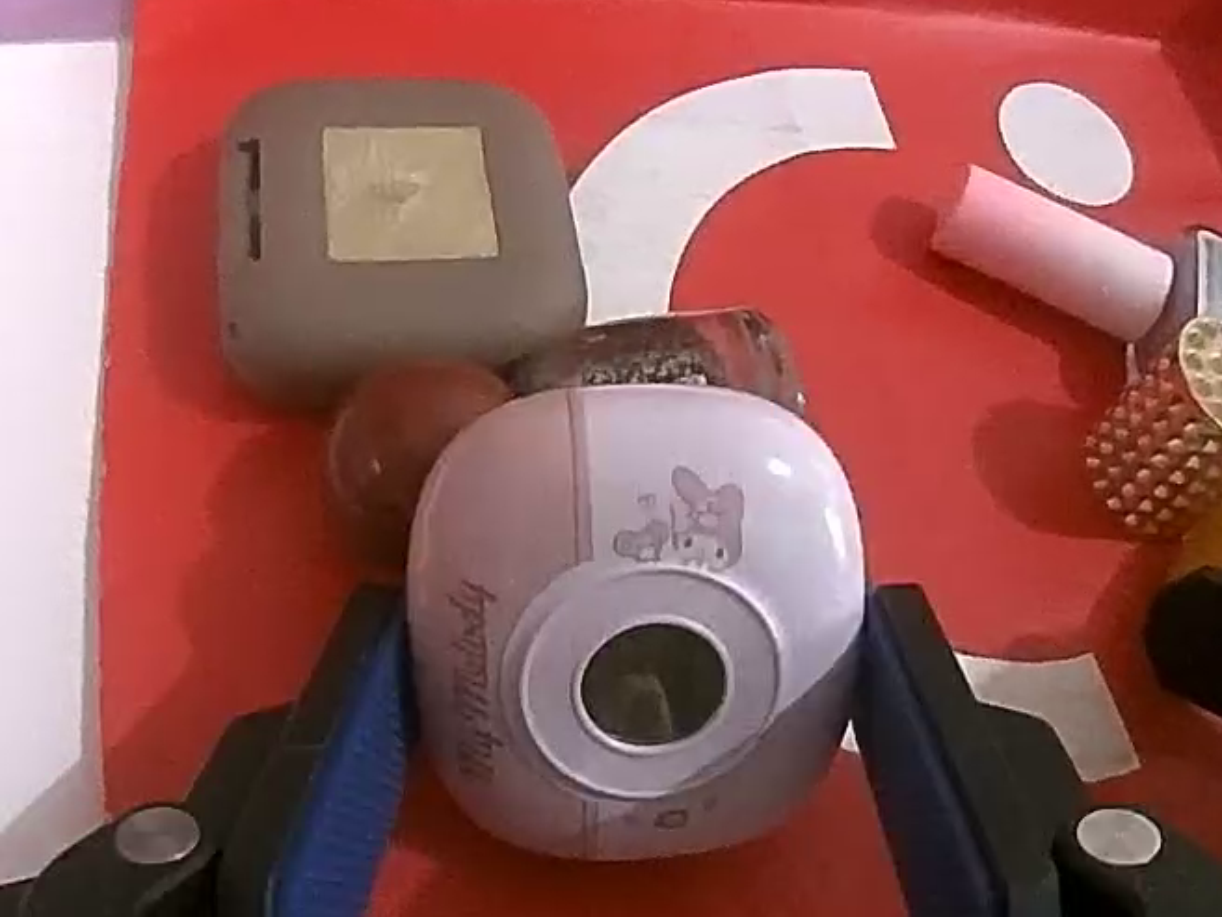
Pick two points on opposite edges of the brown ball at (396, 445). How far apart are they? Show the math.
True size: about 2.4 cm
Opposite edges: (341, 530), (452, 360)
Apparent size = sqrt((452 - 341)^2 + (530 - 360)^2) = 203 px
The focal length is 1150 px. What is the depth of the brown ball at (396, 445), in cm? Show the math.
Depth = focal length * true size / apparent size = 1150 * 2.4 / 203 = 13.6 cm
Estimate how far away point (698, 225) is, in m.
0.184
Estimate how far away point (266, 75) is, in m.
0.178
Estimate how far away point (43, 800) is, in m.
0.108
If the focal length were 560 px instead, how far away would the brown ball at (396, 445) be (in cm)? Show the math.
Depth = focal length * true size / apparent size = 560 * 2.4 / 203 = 6.6 cm
